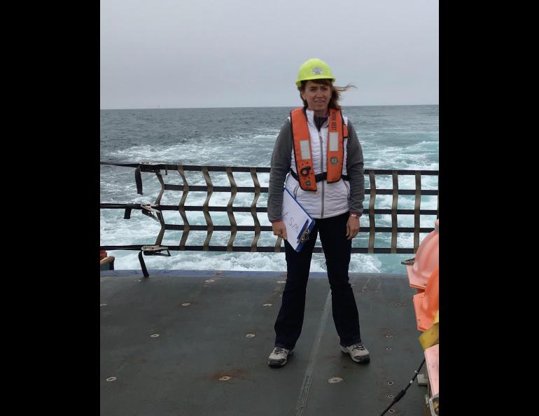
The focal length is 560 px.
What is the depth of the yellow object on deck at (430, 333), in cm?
203.9
